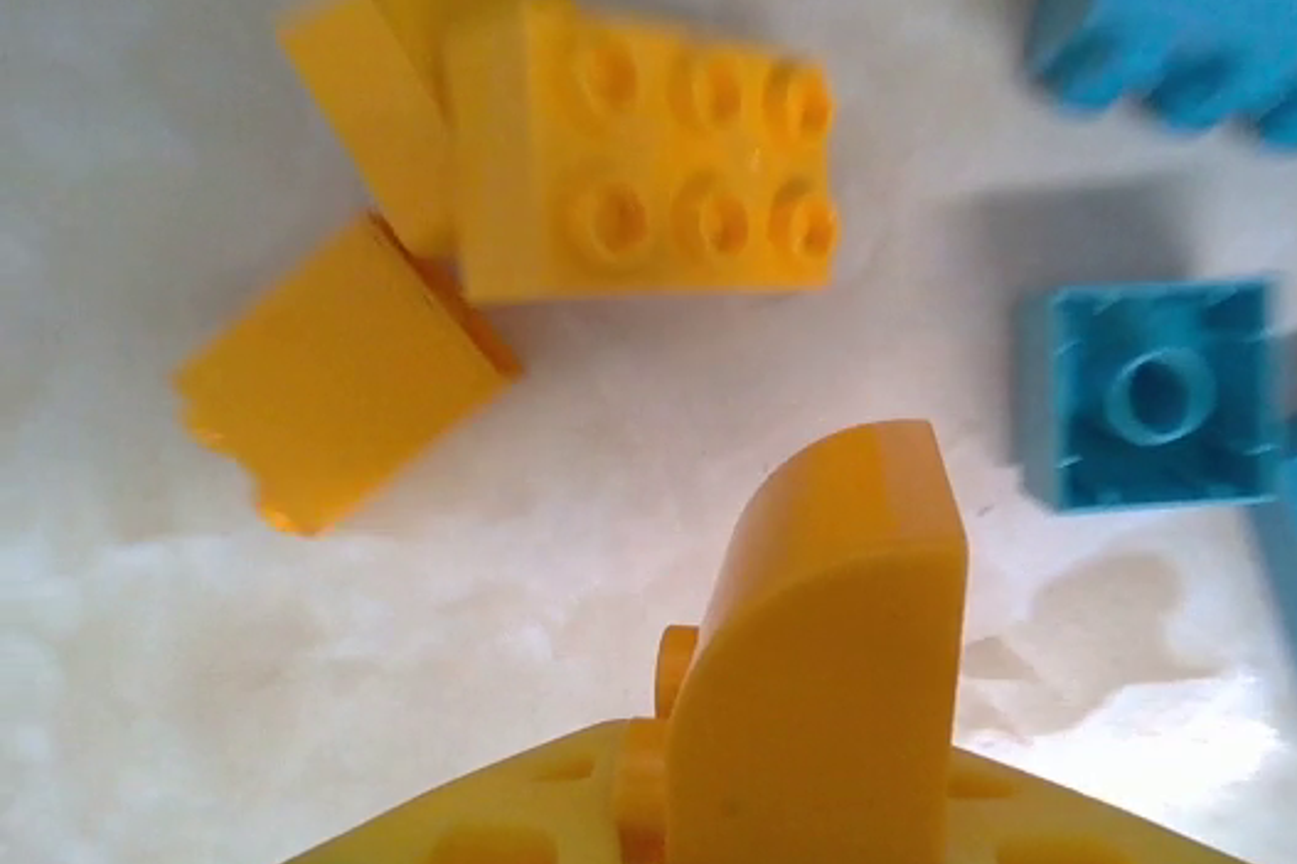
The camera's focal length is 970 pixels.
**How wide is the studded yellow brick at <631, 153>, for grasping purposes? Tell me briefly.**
The studded yellow brick at <631, 153> is approximately 31mm in width.

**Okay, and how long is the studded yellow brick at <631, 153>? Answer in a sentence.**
The estimated length of the studded yellow brick at <631, 153> is 49mm.

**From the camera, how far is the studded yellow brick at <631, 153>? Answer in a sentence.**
The distance between the camera and the studded yellow brick at <631, 153> comes out to 114mm.

